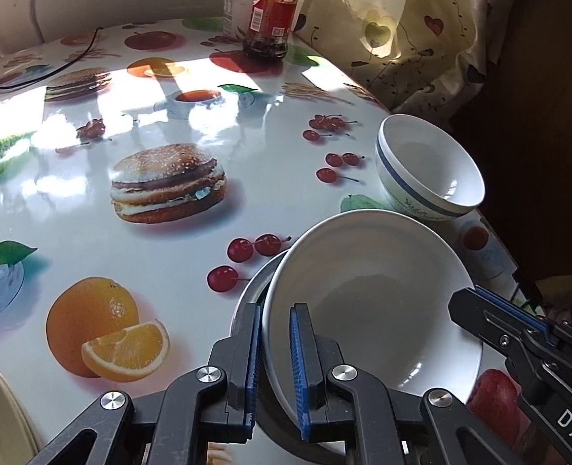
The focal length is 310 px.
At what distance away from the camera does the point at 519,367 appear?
0.081 metres

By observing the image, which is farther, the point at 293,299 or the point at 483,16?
the point at 483,16

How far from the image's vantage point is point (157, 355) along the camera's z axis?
0.159 m

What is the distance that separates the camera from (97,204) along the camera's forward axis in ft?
0.663

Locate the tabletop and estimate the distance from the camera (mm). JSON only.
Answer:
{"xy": [82, 208], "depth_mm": 197}

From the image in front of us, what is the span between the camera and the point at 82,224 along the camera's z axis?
190mm

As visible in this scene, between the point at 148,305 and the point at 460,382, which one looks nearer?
the point at 460,382

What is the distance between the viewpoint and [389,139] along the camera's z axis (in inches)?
10.08

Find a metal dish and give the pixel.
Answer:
(254, 299)

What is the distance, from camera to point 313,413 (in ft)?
0.221

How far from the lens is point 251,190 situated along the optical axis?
0.811 feet

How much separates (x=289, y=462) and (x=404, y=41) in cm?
65.5

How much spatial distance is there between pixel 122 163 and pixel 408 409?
25.6 centimetres

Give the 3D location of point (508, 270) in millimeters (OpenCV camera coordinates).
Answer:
(242, 41, 274)

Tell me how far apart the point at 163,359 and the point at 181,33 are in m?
0.482

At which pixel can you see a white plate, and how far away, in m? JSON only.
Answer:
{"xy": [371, 299], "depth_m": 0.157}

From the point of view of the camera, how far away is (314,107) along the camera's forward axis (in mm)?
345

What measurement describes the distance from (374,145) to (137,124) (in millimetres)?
250

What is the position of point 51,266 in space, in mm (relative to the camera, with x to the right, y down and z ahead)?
(-158, 23, 166)

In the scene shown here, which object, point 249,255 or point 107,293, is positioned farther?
point 249,255

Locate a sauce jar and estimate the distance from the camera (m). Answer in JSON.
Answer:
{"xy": [277, 15], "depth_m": 0.337}
